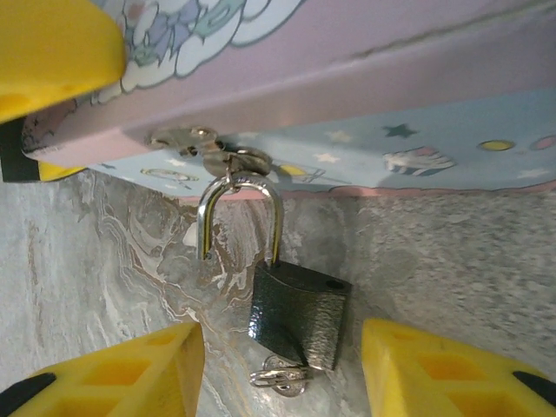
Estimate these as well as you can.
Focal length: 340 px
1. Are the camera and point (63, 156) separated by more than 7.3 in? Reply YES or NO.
NO
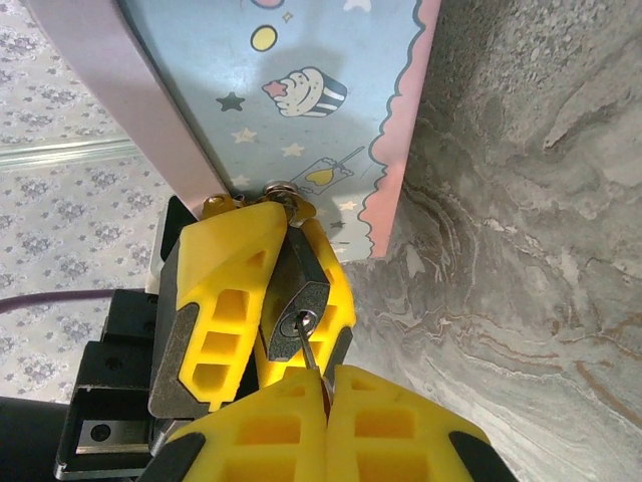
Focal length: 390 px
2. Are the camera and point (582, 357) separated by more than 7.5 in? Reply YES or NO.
NO
